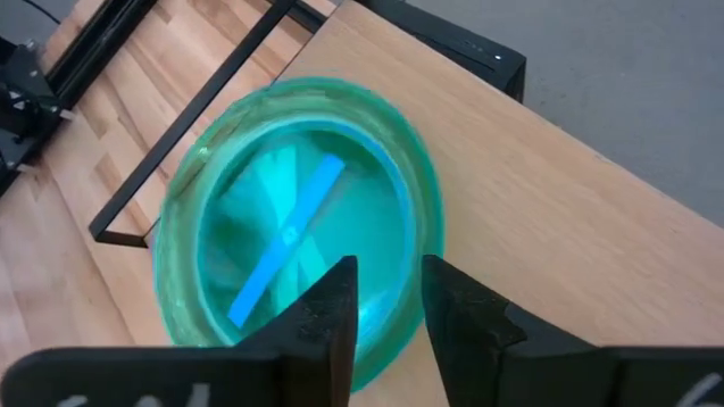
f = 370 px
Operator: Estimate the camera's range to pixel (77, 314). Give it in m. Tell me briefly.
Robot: The distance from the camera to pixel (77, 314) is 0.443 m.
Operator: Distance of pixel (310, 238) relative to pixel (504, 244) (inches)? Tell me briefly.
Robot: Pixel (504, 244) and pixel (310, 238) sit about 3.5 in from each other.
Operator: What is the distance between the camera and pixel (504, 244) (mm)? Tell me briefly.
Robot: Pixel (504, 244) is at a depth of 153 mm.
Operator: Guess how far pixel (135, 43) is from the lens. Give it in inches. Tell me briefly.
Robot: From where the picture was taken, pixel (135, 43) is about 21.0 in away.
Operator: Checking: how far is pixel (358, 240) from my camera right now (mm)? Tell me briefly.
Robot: In camera coordinates, pixel (358, 240) has a depth of 175 mm.
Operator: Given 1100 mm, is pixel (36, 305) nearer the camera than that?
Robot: yes
